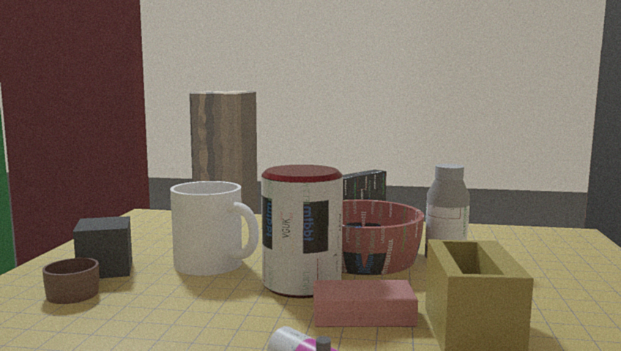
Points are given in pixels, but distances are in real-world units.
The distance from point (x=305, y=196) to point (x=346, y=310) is 10.1 centimeters.
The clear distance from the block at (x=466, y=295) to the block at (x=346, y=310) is 1.2 centimeters.
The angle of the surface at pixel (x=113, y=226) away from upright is 88 deg.
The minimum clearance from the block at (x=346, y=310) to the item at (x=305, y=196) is 1.3 centimeters.
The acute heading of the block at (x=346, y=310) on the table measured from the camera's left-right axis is 1 deg.
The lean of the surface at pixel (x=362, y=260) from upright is 13 deg.
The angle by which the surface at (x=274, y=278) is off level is 90 deg.
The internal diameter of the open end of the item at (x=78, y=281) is 4.2 centimeters.
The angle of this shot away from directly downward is 80 deg.
